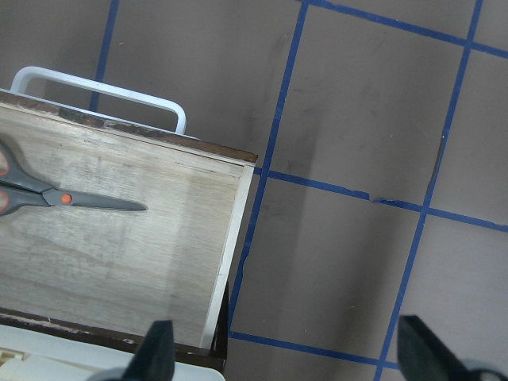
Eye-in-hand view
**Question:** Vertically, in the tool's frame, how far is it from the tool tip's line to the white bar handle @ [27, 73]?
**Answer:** up 15.0 cm

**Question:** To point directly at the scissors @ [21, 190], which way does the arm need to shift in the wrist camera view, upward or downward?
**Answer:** up

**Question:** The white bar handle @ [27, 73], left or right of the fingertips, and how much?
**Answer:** left 23.0 cm

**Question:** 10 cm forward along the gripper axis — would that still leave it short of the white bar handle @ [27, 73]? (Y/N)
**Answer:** Y

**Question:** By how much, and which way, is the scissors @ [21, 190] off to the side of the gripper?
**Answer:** left 25.0 cm

